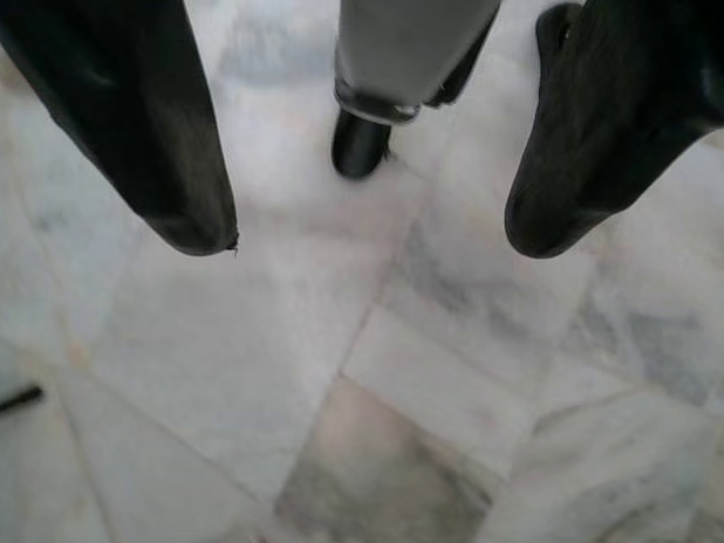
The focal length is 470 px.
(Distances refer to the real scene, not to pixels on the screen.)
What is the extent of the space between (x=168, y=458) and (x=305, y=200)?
41.3cm

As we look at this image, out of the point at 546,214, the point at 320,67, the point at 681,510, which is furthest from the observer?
the point at 681,510

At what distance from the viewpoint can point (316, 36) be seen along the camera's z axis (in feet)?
1.994

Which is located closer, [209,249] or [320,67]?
[209,249]

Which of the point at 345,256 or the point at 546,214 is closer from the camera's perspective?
the point at 546,214

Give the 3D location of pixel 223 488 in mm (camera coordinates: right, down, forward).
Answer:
(-200, 313, 667)

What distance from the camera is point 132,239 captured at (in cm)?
62.3

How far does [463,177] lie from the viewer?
0.636m

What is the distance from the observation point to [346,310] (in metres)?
0.645

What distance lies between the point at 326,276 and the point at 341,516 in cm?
35.8

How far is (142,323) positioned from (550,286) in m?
0.567

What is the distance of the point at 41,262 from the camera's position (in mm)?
619

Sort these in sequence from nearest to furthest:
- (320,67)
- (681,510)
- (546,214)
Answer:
(546,214) < (320,67) < (681,510)

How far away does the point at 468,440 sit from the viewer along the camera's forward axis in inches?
26.83

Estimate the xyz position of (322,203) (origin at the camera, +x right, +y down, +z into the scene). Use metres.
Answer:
(-0.052, -0.091, 0.627)

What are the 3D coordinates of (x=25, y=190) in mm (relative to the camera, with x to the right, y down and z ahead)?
(-439, -106, 610)

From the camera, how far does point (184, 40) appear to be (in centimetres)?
7.1

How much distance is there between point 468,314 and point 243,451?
1.225 feet

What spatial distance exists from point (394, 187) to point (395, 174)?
0.67 inches

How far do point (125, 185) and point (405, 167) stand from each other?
583 mm

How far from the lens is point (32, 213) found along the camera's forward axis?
613mm

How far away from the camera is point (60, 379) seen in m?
0.637

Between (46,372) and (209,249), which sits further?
(46,372)
